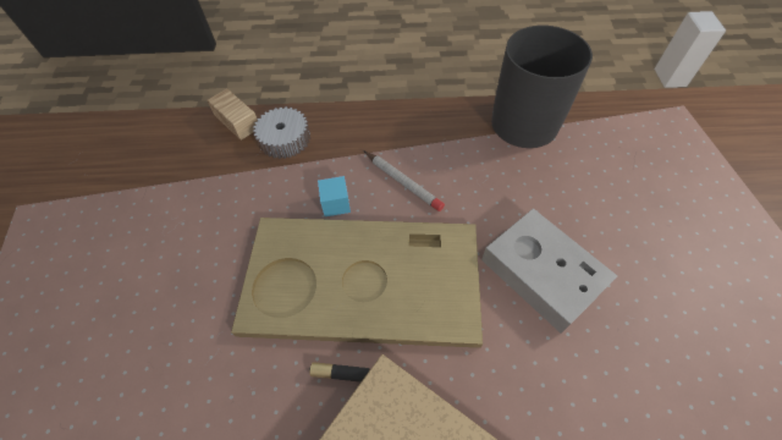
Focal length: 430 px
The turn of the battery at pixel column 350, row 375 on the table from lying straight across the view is 6°.
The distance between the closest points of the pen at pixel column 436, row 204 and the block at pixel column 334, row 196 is 4.0 centimeters.
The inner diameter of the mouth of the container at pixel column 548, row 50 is 7.2 centimeters.
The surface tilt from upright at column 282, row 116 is 89°.
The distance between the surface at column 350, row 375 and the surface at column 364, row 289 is 7.0 centimeters.
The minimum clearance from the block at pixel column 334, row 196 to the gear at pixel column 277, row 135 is 6.1 centimeters.
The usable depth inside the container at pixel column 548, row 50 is 8.5 centimeters.
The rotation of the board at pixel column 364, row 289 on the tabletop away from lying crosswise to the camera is 3°.
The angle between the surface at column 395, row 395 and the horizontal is 0°.
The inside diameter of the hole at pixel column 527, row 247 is 2.3 centimeters.
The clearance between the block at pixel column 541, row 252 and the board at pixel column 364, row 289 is 0.5 centimeters.
